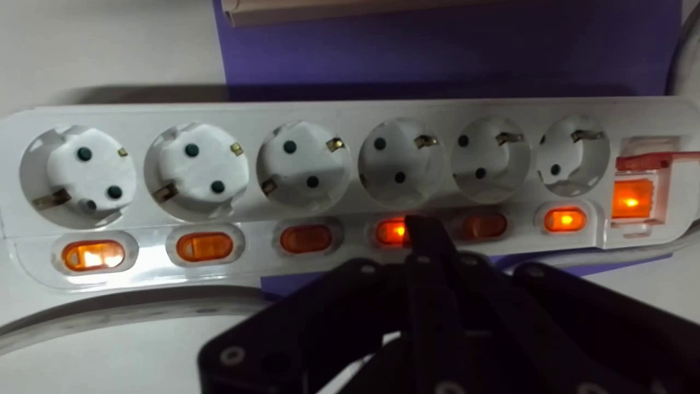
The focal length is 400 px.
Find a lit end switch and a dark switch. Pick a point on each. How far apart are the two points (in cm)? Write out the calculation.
Lit end switch: pixel (631, 200), depth ≈ 20.2 cm
Dark switch: pixel (305, 238), depth ≈ 17.3 cm
Offset in the image plane ≈ 16.2 cm
Depth offset = 20.2 - 17.3 = 2.9 cm
Total distance = √(offset in the image plane² + depth offset²) = √(16.2² + 2.9²) = 16.5 cm
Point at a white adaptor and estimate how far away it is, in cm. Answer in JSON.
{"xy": [354, 215], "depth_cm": 17.6}
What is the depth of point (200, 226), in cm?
16.5
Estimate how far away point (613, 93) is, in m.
0.234
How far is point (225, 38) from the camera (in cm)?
18.9
